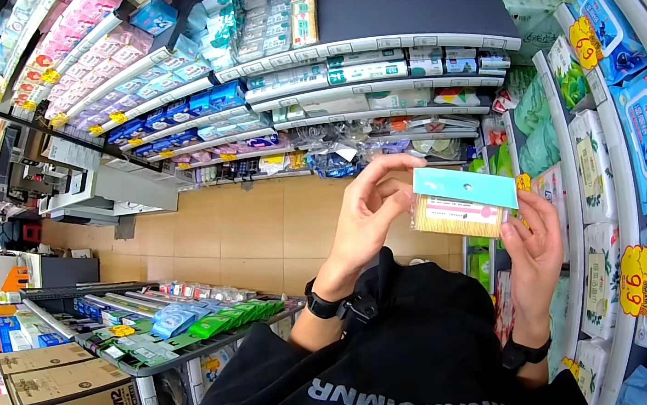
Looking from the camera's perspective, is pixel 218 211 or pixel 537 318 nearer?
pixel 537 318

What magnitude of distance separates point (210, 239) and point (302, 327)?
172.5cm

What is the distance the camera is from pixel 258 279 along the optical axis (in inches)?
68.65

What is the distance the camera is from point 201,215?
2.001m

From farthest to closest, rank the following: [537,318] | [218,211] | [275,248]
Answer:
[218,211]
[275,248]
[537,318]

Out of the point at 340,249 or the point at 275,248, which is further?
the point at 275,248

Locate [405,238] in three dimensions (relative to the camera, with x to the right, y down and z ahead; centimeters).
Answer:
(48.8, 21.1, 163.4)

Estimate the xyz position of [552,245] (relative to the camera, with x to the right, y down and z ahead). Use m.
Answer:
(0.254, 0.041, 0.237)

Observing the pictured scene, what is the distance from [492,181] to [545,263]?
0.111m

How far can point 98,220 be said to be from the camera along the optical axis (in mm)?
2071

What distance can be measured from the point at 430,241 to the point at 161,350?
4.692ft

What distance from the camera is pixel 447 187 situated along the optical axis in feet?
0.899

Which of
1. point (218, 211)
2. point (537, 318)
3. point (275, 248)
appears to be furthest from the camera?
point (218, 211)

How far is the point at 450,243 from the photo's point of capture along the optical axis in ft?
4.906

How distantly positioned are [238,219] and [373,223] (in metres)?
1.691

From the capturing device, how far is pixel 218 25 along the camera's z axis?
700 millimetres

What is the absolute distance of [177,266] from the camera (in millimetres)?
1999

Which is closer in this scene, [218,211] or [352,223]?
[352,223]

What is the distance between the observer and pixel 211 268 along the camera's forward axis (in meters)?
1.883

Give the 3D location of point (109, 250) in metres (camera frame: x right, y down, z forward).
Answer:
(-2.196, 0.422, 2.258)

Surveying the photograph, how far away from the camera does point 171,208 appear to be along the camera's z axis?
2.083 metres

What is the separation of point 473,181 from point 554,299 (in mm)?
496

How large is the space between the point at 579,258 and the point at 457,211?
37.0 centimetres
